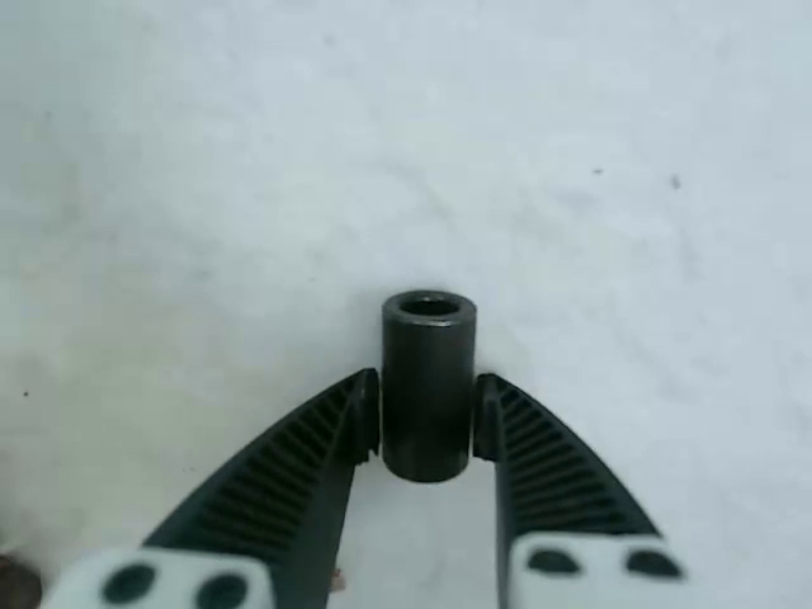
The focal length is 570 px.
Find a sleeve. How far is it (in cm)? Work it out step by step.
Pixel: (428, 387)
Opposite edges: (426, 482), (429, 291)
Span in the image = √((429 - 426)² + (482 - 291)²) = 191 px
Actual span ≈ 4.2 cm
Distance from the camera = focal length × actual span / span in the image = 570 × 4.2 / 191 = 12.5 cm
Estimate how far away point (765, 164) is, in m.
0.126
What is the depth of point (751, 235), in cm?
13.1
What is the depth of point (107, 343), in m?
0.138
